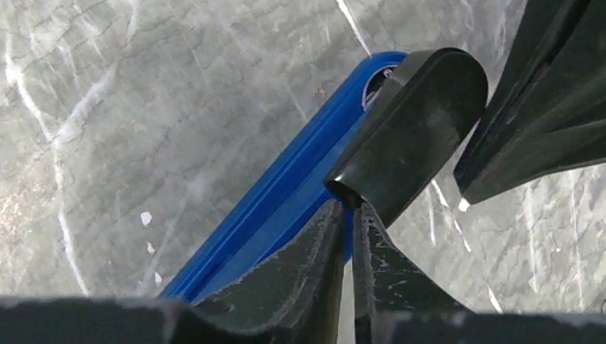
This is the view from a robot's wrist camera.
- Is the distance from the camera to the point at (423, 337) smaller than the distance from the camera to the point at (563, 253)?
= yes
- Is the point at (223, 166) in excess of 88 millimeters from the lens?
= yes
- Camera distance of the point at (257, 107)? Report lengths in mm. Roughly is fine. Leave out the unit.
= 190
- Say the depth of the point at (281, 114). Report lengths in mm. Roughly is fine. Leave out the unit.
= 193
